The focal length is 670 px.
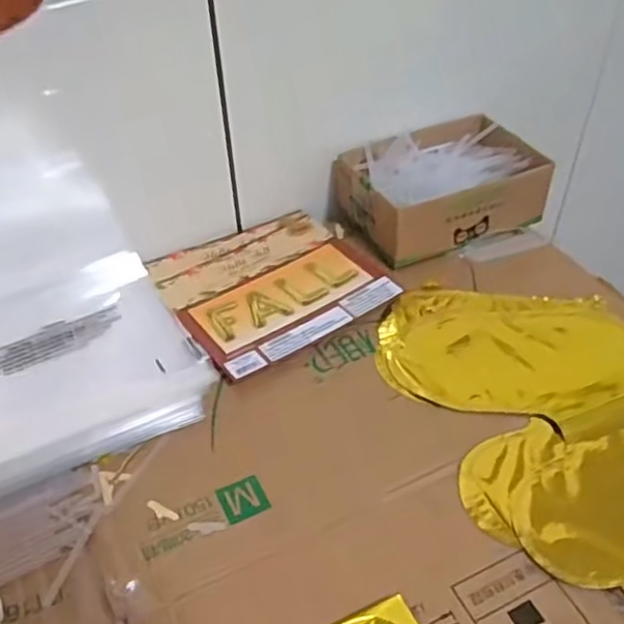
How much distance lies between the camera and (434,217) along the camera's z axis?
0.672 m

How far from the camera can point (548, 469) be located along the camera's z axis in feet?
1.643

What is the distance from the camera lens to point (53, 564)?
1.496 ft

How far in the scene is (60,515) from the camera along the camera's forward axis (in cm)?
48.1

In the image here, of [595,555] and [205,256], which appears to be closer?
[595,555]

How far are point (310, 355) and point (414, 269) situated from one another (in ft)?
0.515

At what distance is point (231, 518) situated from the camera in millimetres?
480

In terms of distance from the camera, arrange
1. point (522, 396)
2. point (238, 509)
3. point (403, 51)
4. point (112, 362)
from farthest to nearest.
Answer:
point (403, 51) > point (112, 362) > point (522, 396) > point (238, 509)

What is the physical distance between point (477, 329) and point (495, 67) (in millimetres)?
472

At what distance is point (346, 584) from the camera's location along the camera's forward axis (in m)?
0.448

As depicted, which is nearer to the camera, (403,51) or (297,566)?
(297,566)

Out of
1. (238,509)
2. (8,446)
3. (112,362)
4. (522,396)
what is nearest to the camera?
(238,509)

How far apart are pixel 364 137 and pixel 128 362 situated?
0.538 meters

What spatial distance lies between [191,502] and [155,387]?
25.7cm

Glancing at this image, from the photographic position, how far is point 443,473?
1.644 feet

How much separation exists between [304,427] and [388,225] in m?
0.234

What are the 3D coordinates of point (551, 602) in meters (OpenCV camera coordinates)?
(0.156, 0.190, 0.434)

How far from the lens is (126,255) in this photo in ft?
2.185

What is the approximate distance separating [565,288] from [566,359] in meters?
0.124

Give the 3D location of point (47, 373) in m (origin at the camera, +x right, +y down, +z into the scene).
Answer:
(-0.272, 0.063, 0.672)

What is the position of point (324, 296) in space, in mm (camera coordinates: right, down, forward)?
(11, -14, 643)

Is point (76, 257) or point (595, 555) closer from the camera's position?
point (595, 555)

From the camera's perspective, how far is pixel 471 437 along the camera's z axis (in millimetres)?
528
